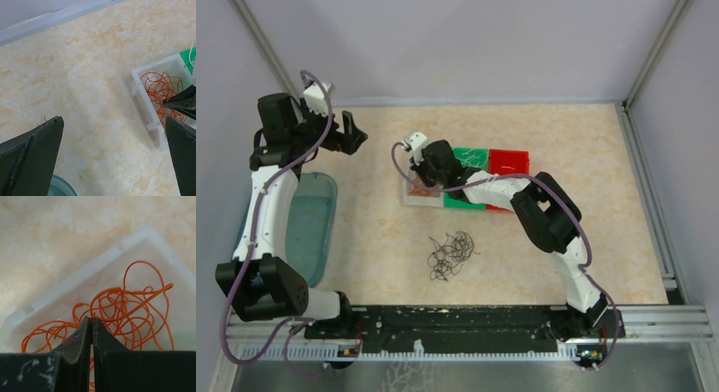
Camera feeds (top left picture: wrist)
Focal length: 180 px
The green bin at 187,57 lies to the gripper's right.
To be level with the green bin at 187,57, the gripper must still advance 23.9 cm.
